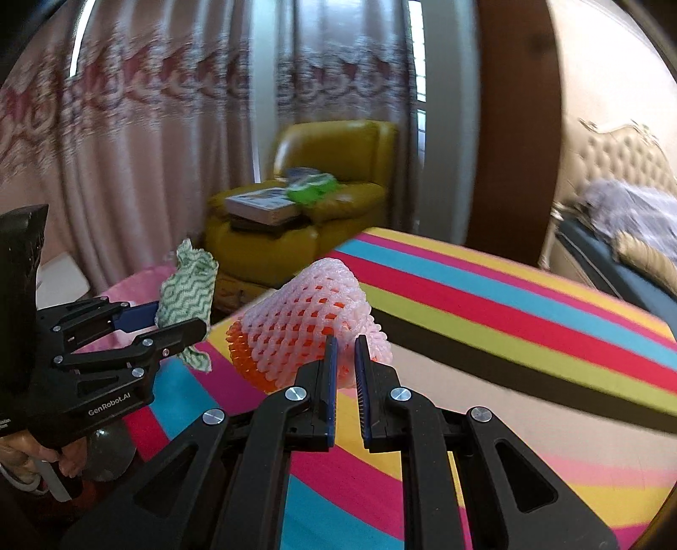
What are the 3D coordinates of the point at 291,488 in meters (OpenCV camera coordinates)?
(-0.037, 0.156, 0.148)

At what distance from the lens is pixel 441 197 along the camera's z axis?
1465mm

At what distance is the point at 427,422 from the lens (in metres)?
0.062

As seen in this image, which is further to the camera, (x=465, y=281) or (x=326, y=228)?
(x=326, y=228)

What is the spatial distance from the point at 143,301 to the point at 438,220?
1579mm

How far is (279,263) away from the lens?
1.096 metres

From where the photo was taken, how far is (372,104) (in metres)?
1.511

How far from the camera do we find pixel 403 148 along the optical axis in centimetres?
154.9

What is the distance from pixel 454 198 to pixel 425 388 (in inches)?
57.85

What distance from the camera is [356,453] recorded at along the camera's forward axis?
175 millimetres

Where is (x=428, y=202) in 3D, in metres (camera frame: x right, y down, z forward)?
(0.547, -0.490, 1.525)

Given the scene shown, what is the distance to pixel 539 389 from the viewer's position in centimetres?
20.0

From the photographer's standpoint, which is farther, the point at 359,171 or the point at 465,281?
the point at 359,171

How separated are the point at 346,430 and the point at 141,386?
16.1cm

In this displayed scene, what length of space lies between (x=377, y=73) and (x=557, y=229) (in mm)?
1647

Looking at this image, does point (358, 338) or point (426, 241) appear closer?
point (358, 338)

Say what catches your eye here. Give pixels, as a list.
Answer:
- foam net [309, 322]

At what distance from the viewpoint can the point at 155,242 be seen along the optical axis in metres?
1.073
